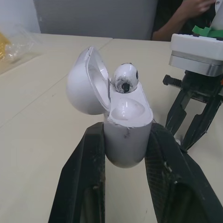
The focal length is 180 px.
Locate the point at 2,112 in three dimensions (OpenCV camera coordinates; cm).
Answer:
(-18.1, 0.1, 29.9)

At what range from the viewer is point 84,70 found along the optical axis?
2.73 inches

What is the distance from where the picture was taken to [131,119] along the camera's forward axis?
0.07 m

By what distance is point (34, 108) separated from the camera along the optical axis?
0.994 feet

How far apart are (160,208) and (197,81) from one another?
14.8 centimetres

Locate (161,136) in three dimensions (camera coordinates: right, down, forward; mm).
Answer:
(20, 10, 73)

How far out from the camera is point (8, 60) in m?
0.50

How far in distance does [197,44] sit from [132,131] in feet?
0.39

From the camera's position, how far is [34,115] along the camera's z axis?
0.28 meters

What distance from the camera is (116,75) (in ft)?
0.28

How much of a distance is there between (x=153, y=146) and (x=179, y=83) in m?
0.16

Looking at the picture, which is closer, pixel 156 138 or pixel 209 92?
pixel 156 138

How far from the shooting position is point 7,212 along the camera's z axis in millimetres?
161

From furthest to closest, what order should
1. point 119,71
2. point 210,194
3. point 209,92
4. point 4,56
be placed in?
point 4,56, point 209,92, point 119,71, point 210,194

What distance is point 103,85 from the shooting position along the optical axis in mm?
83

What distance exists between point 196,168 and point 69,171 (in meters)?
0.04

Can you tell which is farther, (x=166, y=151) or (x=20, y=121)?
(x=20, y=121)

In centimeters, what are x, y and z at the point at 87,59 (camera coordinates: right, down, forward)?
(-1.0, -2.2, 7.6)

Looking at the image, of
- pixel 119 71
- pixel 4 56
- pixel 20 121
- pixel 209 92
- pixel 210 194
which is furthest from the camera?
pixel 4 56

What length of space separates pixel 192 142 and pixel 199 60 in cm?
8.2

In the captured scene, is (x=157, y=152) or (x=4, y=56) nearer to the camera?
(x=157, y=152)

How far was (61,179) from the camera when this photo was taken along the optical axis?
0.06 m

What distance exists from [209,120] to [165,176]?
14.4cm
